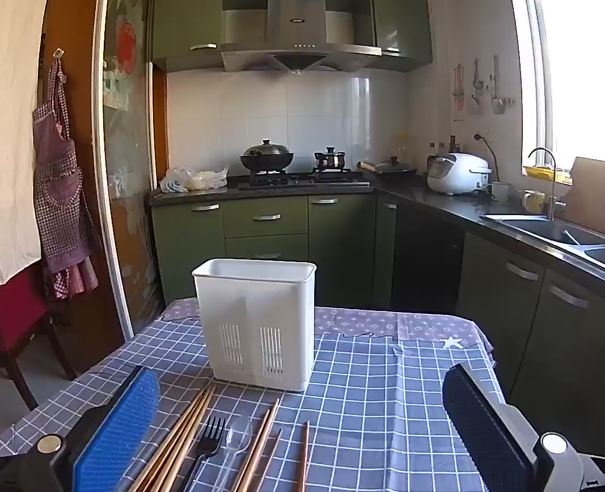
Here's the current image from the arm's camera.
Ranking the point at (444, 36) and the point at (570, 285) by depth, the farther comes out as the point at (444, 36).
Ranking the point at (380, 330) and the point at (250, 85) by depth, the farther comes out as the point at (250, 85).
Ranking the point at (241, 135) and the point at (232, 192) by depth, the farther comes out as the point at (241, 135).
Measured from the camera, the point at (278, 102) is 2.27 m away.
